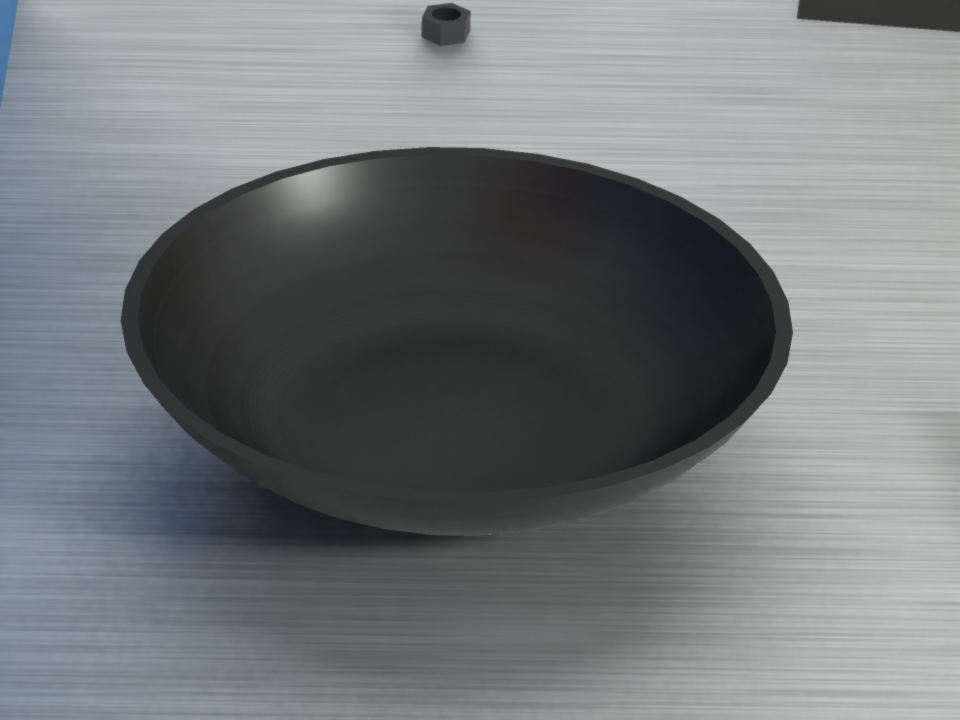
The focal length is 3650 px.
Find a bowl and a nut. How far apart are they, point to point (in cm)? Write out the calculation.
Bowl: pixel (456, 336), depth ~ 68.0 cm
Nut: pixel (446, 24), depth ~ 78.3 cm
Gap across the image ~ 6.8 cm
Depth gap = 78.3 - 68.0 = 10.3 cm
Straight-line distance = sqrt(gap across the image**2 + depth gap**2) = sqrt(6.8**2 + 10.3**2) = 12.3 cm
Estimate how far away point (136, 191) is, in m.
0.730
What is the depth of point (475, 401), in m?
0.661
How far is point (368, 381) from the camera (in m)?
0.666
